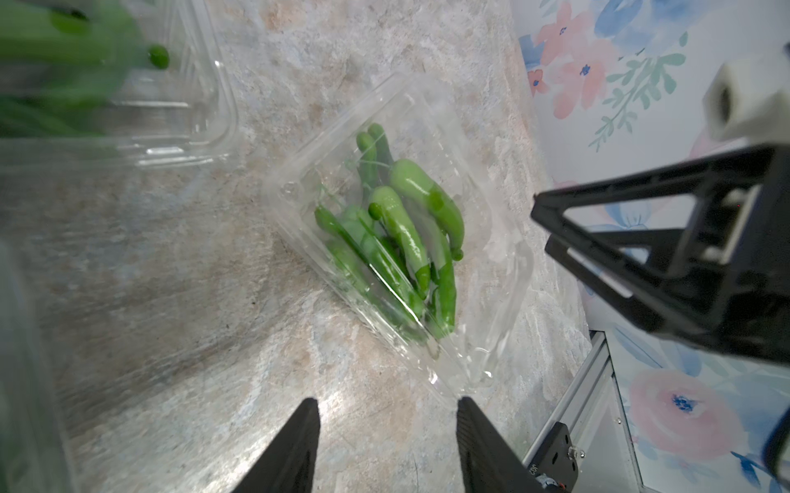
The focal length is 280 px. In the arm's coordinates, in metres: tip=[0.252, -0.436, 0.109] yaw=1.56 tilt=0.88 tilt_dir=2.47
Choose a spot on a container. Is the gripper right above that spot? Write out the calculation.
Container: pixel (500, 243)
Spot straight below the gripper: (297, 363)
Error right in the picture: about 0.223 m
Error up in the picture: about 0.097 m
Picture right, in the arm's axes = (cos(yaw), sin(yaw)) = (cos(1.56), sin(1.56)) = (0.011, 1.000)
Picture up, in the arm's axes = (-sin(yaw), cos(yaw)) = (-1.000, 0.011)
Move = error right * picture right + error up * picture up = 0.223 * (0.011, 1.000) + 0.097 * (-1.000, 0.011) = (-0.095, 0.224) m
Goal = tip + move = (0.252, -0.436) + (-0.095, 0.224) = (0.157, -0.212) m
Distance to move = sqrt((-0.095)^2 + 0.224^2) = 0.243 m
Lined up (within 0.02 m)? 0.243 >= 0.02, so no
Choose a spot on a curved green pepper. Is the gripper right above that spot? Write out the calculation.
Curved green pepper: pixel (410, 180)
Spot straight below the gripper: (297, 363)
Error right in the picture: about 0.054 m
Error up in the picture: about 0.110 m
Picture right, in the arm's axes = (cos(yaw), sin(yaw)) = (cos(1.56), sin(1.56)) = (0.011, 1.000)
Picture up, in the arm's axes = (-sin(yaw), cos(yaw)) = (-1.000, 0.011)
Move = error right * picture right + error up * picture up = 0.054 * (0.011, 1.000) + 0.110 * (-1.000, 0.011) = (-0.109, 0.055) m
Goal = tip + move = (0.252, -0.436) + (-0.109, 0.055) = (0.143, -0.381) m
Distance to move = sqrt((-0.109)^2 + 0.055^2) = 0.122 m
Lined up (within 0.02 m)? 0.122 >= 0.02, so no
